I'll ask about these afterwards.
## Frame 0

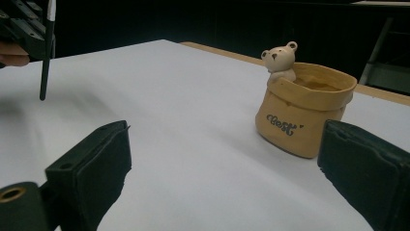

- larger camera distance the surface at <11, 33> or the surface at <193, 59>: the surface at <193, 59>
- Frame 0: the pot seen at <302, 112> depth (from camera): 0.192 meters
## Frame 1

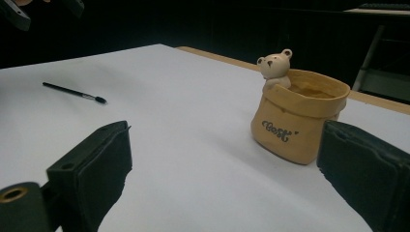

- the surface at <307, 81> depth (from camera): 0.235 meters
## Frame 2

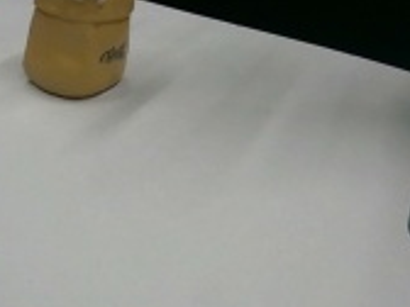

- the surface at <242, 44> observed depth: 0.573 meters
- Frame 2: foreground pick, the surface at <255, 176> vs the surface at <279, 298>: the surface at <279, 298>
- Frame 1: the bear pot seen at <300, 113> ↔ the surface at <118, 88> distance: 0.318 meters
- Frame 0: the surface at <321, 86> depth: 0.229 meters
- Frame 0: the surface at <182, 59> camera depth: 0.511 meters
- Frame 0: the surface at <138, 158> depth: 0.219 meters
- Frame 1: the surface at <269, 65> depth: 0.200 meters
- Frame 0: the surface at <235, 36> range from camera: 1.518 meters
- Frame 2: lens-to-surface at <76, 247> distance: 0.262 meters
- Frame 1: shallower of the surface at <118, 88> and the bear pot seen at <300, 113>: the bear pot seen at <300, 113>
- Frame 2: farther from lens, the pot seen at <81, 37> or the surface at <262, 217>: the pot seen at <81, 37>
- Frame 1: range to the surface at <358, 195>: 0.070 meters
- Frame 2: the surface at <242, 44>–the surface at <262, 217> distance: 0.298 meters
